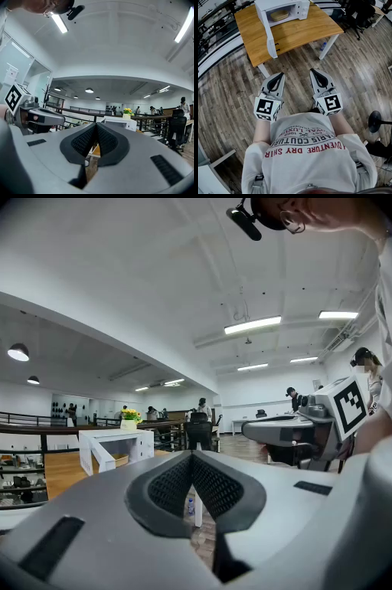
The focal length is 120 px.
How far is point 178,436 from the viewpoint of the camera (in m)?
3.08

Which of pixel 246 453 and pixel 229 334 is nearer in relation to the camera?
pixel 246 453

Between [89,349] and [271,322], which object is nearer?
[271,322]

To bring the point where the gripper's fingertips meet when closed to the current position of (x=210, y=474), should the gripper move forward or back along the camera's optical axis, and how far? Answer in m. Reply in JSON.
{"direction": "back", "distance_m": 0.032}

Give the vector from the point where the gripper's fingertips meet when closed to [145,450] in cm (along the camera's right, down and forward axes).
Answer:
(-35.3, 34.0, 60.9)

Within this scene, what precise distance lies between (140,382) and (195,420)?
4984 mm

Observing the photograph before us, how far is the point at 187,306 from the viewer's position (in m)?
2.35

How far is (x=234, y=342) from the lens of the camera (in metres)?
3.67

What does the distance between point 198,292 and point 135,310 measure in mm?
1391

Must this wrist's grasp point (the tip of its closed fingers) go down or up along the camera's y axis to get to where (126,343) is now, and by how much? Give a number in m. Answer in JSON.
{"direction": "up", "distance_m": 0.782}

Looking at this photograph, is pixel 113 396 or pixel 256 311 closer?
pixel 256 311

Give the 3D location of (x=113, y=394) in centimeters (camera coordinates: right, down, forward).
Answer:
(-417.7, 1.9, 511.7)

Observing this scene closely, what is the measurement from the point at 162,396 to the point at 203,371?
3007mm

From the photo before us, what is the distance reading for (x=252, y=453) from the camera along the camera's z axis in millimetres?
2727

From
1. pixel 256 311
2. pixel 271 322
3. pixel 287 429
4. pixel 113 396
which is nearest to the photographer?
pixel 287 429

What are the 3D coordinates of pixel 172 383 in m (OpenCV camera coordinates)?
(-1.206, -0.536, 5.867)

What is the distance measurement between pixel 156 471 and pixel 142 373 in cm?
561.2

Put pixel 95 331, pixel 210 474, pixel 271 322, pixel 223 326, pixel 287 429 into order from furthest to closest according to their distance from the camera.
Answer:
pixel 223 326, pixel 271 322, pixel 95 331, pixel 287 429, pixel 210 474

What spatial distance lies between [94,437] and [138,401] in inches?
241.74

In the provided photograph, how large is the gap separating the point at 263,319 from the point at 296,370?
14.887ft

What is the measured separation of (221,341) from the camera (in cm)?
342.6

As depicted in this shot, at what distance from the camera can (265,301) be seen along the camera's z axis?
214.6cm

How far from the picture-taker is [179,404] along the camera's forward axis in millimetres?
5953

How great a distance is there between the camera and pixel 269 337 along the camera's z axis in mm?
3292

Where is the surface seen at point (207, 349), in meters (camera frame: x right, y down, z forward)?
(0.430, -1.612, 3.985)

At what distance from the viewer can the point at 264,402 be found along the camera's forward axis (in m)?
5.04

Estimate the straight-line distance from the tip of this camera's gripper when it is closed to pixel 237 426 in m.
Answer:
5.91
